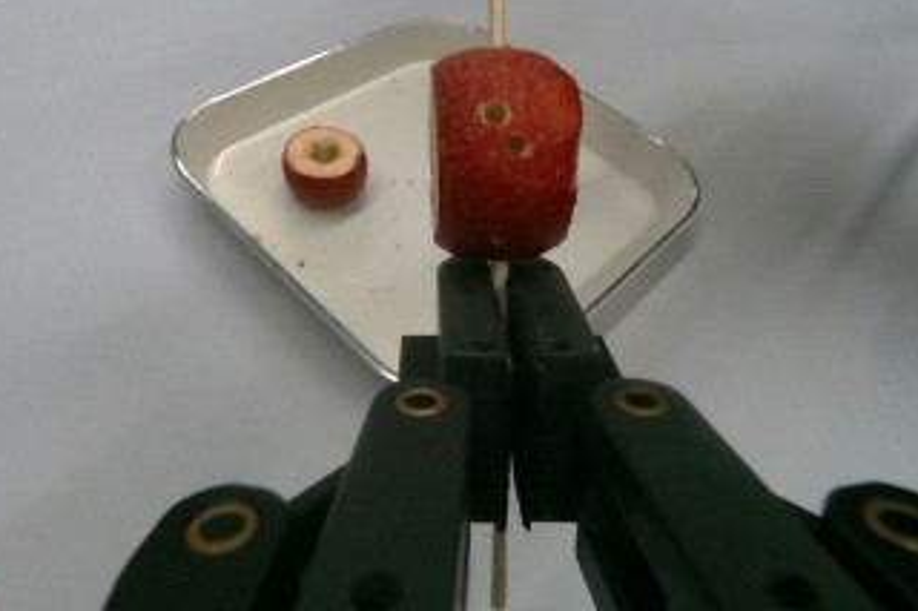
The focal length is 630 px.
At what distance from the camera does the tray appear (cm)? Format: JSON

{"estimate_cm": 20.9}

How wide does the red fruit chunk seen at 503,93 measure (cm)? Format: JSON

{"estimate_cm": 2.0}

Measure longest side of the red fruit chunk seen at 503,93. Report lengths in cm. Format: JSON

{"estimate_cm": 3.1}

